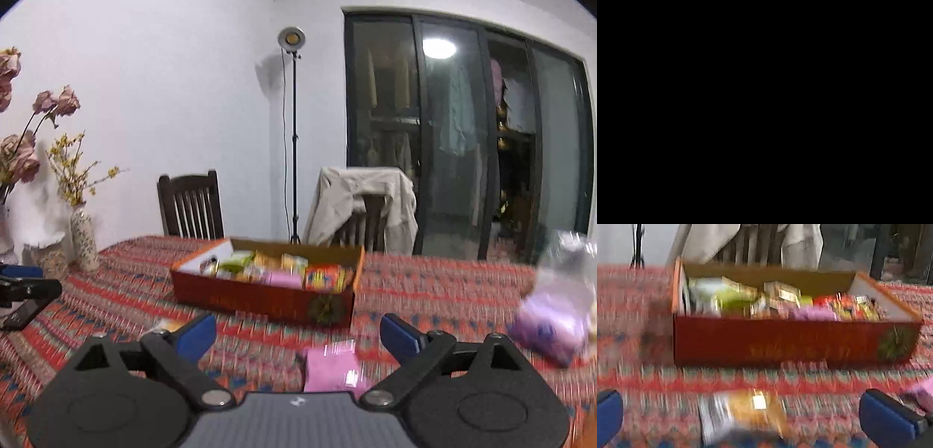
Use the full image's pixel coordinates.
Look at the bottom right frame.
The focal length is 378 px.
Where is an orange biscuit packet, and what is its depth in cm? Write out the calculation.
Position in the image: (742, 412)
Edges: (700, 421), (785, 412)
Apparent size = sqrt((785 - 700)^2 + (421 - 412)^2) = 85 px
Real size ≈ 8.3 cm
Distance from the camera = focal length * real size / apparent size = 378 * 8.3 / 85 = 36.9 cm
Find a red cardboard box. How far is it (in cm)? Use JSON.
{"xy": [795, 342], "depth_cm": 45.1}
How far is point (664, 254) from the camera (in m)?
2.059
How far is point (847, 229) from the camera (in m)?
2.720
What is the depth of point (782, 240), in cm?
149.4
